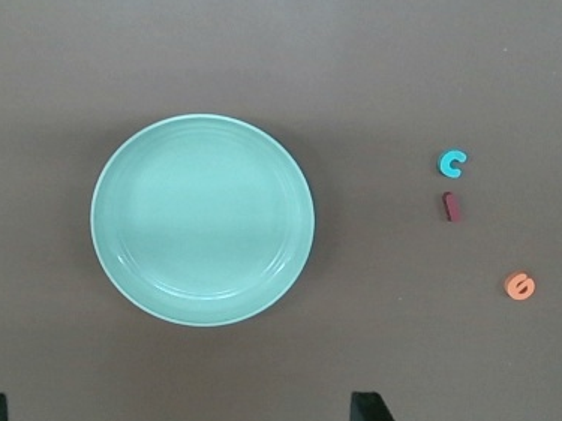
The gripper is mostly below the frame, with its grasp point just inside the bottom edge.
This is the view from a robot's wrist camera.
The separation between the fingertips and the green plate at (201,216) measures 372 mm.
